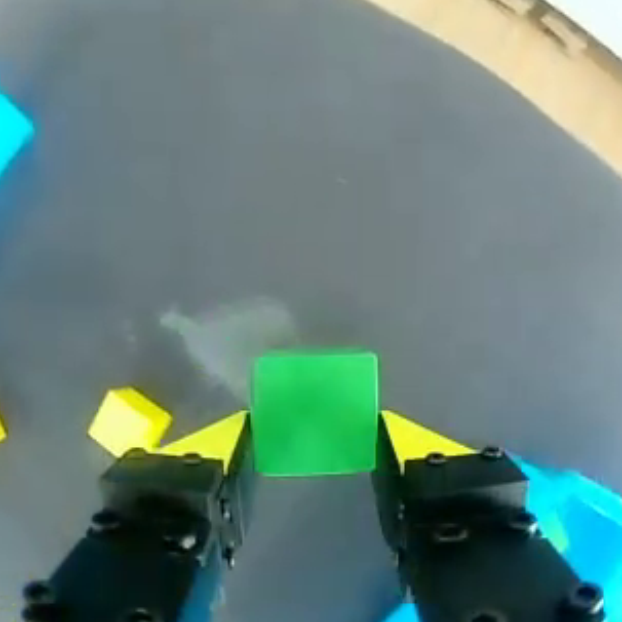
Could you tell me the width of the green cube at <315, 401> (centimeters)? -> 2.9 centimeters.
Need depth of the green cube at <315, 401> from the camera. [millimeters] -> 92 millimeters.
